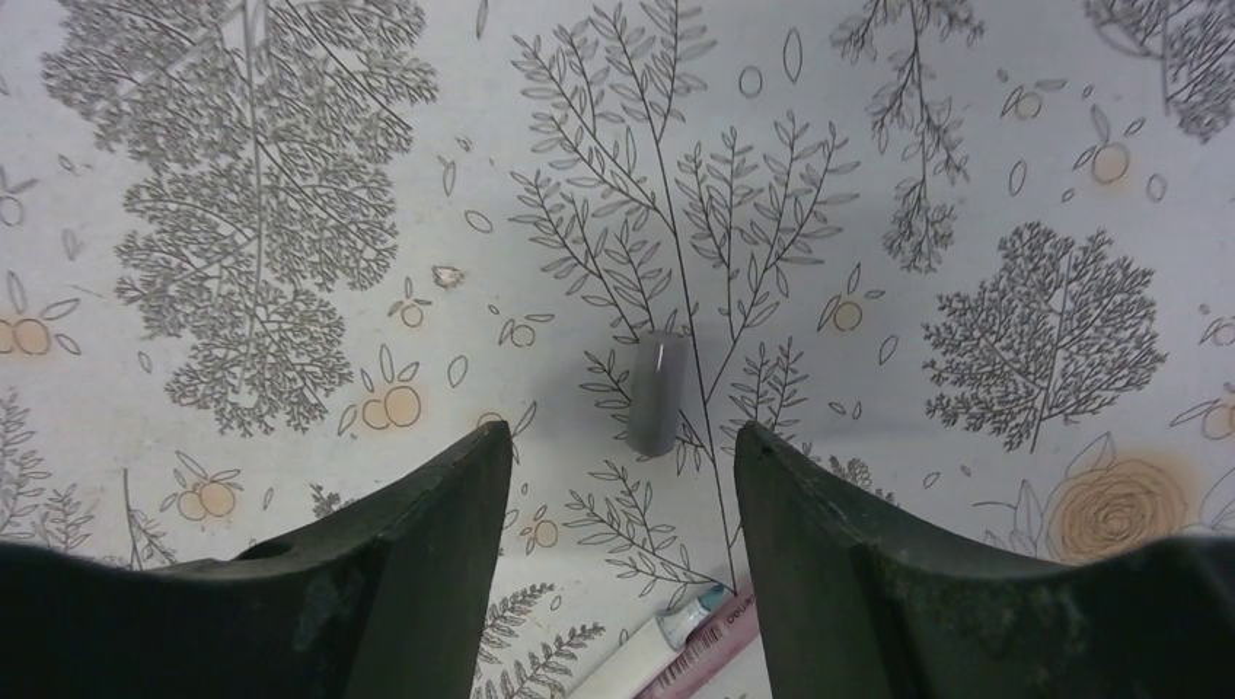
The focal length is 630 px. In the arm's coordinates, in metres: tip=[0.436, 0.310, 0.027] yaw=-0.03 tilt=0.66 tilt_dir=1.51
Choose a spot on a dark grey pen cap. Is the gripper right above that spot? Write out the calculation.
Dark grey pen cap: pixel (659, 391)
Going straight down, the gripper lands at: (619, 412)
Gap right in the picture: about 0.010 m
Gap up in the picture: about 0.007 m
Picture right, in the arm's axes = (cos(yaw), sin(yaw)) = (cos(-0.03), sin(-0.03)) = (1.000, -0.030)
Picture up, in the arm's axes = (-sin(yaw), cos(yaw)) = (0.030, 1.000)
Move = gap right * picture right + gap up * picture up = 0.010 * (1.000, -0.030) + 0.007 * (0.030, 1.000) = (0.010, 0.007) m
New position = tip + move = (0.436, 0.310) + (0.010, 0.007) = (0.446, 0.317) m
Length of the move = sqrt(0.010^2 + 0.007^2) = 0.012 m
Lined up (within 0.02 m)? 0.012 < 0.02, so yes
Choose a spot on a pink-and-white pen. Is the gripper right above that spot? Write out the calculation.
Pink-and-white pen: pixel (712, 642)
Going straight down, the gripper lands at: (619, 412)
Gap right in the picture: about 0.025 m
Gap up in the picture: about -0.064 m
Picture right, in the arm's axes = (cos(yaw), sin(yaw)) = (cos(-0.03), sin(-0.03)) = (1.000, -0.030)
Picture up, in the arm's axes = (-sin(yaw), cos(yaw)) = (0.030, 1.000)
Move = gap right * picture right + gap up * picture up = 0.025 * (1.000, -0.030) + (-0.064) * (0.030, 1.000) = (0.023, -0.065) m
New position = tip + move = (0.436, 0.310) + (0.023, -0.065) = (0.459, 0.245) m
Length of the move = sqrt(0.023^2 + (-0.065)^2) = 0.069 m
Lined up (within 0.02 m)? 0.069 >= 0.02, so no
